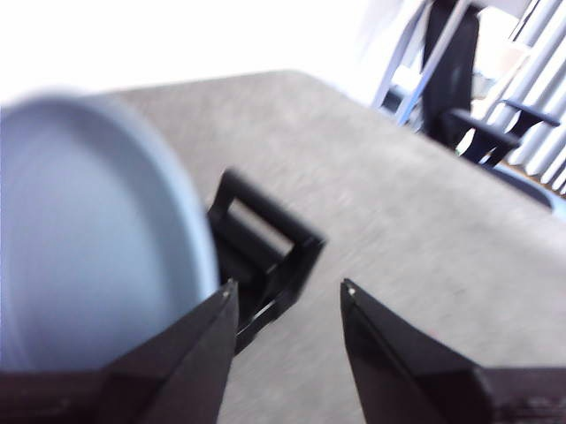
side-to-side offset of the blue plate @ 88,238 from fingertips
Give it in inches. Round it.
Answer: Approximately 4in left.
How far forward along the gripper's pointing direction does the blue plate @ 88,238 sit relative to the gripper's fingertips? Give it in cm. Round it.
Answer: 9cm ahead.
